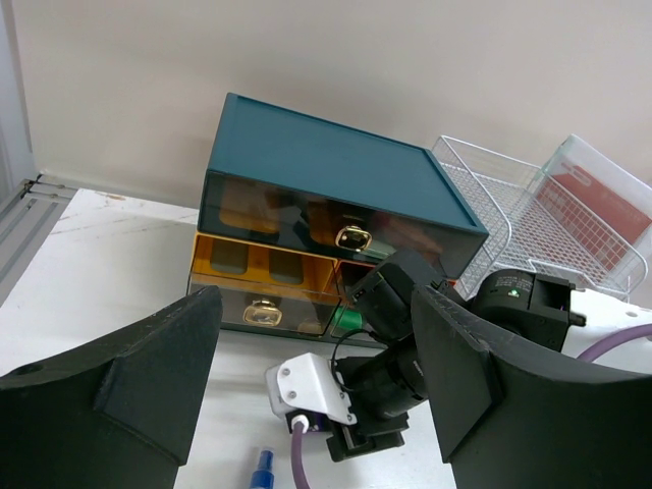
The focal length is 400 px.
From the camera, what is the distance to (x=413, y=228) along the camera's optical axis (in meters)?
0.45

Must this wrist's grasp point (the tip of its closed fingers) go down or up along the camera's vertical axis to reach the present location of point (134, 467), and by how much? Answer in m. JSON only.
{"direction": "down", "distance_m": 0.030}

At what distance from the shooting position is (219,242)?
0.52 metres

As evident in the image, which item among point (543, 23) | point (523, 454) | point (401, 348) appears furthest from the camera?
point (543, 23)

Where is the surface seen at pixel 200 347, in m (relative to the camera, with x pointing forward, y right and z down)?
(0.126, -0.041, 0.031)

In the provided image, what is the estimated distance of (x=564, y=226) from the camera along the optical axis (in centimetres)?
67.5

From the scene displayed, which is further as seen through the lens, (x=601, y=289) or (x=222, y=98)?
(x=222, y=98)

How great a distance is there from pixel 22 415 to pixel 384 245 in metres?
0.42

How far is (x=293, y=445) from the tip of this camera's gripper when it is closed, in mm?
216

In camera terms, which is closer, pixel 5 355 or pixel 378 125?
pixel 5 355

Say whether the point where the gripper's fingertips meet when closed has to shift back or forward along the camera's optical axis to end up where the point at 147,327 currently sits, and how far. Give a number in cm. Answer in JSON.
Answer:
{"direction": "back", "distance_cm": 4.9}

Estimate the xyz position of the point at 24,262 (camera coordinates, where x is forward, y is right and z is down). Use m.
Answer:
(0.520, -0.401, 0.016)

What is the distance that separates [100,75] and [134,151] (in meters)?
0.12

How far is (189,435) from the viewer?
0.12m

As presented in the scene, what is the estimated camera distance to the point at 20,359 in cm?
41.4

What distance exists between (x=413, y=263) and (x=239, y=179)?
18.6cm

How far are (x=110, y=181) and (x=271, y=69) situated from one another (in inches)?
13.59

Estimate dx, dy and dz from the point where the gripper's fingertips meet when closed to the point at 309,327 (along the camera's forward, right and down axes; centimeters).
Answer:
(37.2, -2.0, 8.5)

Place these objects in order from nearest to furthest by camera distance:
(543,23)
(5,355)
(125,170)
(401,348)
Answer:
(401,348) → (5,355) → (543,23) → (125,170)

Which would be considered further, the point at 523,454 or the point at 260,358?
the point at 260,358

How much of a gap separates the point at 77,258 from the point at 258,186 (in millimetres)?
320

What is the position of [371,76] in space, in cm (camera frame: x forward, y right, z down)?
(63.9, 6.8, -27.9)

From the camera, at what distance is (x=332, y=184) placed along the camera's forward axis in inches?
17.22

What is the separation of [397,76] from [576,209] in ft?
1.20

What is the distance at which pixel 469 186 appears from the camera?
70.1cm

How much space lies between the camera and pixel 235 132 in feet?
1.52

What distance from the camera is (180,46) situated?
578 millimetres
